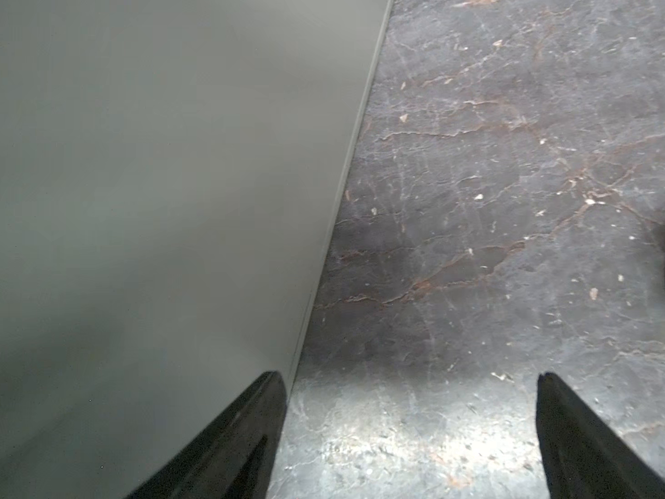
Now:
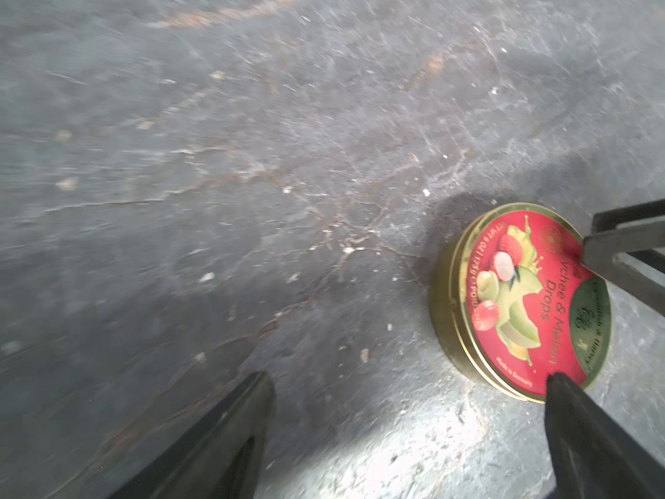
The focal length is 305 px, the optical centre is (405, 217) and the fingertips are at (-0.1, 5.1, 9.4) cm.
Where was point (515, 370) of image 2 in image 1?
out of view
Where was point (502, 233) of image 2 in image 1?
out of view
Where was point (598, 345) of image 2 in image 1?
out of view
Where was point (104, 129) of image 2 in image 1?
[425, 82]
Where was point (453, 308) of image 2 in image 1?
out of view
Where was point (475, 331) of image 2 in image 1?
out of view
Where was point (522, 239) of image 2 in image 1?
out of view
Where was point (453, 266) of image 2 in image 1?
out of view
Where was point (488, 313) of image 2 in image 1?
out of view
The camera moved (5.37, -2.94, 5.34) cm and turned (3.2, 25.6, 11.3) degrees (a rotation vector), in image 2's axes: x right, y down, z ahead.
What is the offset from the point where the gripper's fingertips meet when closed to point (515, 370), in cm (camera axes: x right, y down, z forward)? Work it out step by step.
In image 1: out of view, so can't triangulate
Estimated depth: about 14.7 cm
Right of the camera: about 5.3 cm
Down from the camera: about 6.9 cm
Offset = (right, down, depth) - fingertips = (5.3, 6.9, 14.7) - (-0.1, 5.1, 9.4) = (5.4, 1.8, 5.3) cm
Between the fingers? no
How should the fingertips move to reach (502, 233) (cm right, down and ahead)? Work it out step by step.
In image 1: out of view, so can't triangulate
Estimated depth: about 16.8 cm
Right of the camera = (x - centre x) * depth / focal length = (502 - 405) * 16.8 / 305 = 5.3 cm
Down from the camera = (y - centre y) * depth / focal length = (233 - 217) * 16.8 / 305 = 0.9 cm
Offset = (right, down, depth) - fingertips = (5.3, 0.9, 16.8) - (-0.1, 5.1, 9.4) = (5.4, -4.2, 7.4) cm
Between the fingers? no
